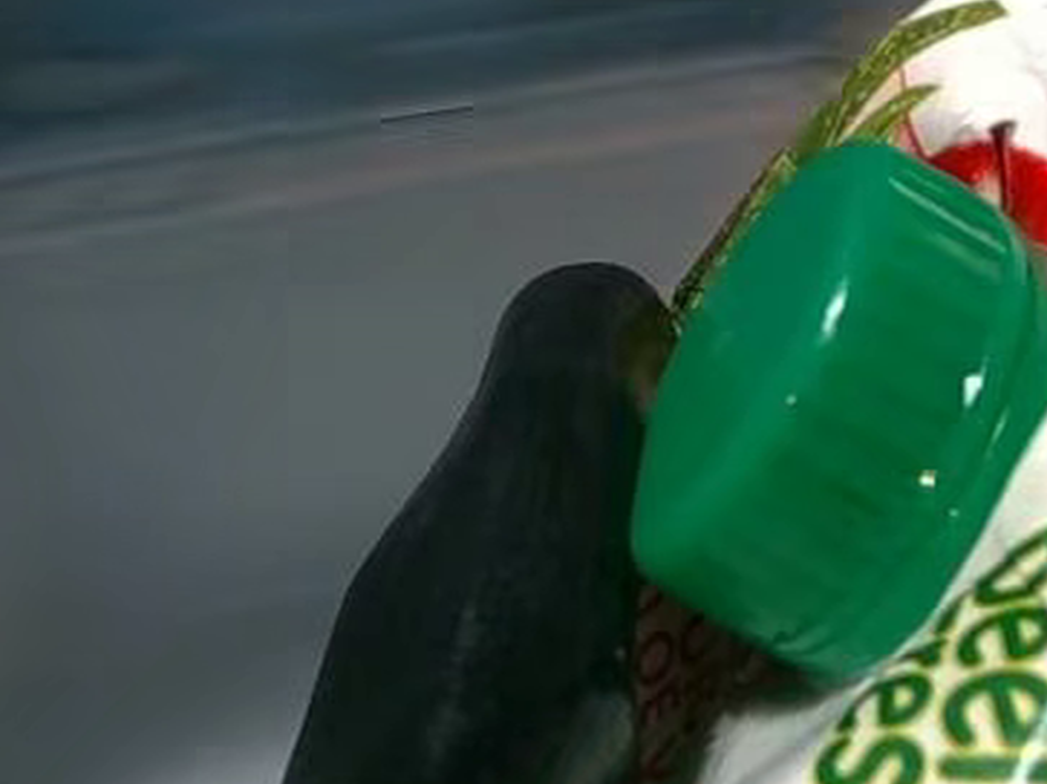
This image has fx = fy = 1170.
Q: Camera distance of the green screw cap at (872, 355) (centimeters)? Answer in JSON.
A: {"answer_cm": 5.9}
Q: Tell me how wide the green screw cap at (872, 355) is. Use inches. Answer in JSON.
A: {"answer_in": 0.8}
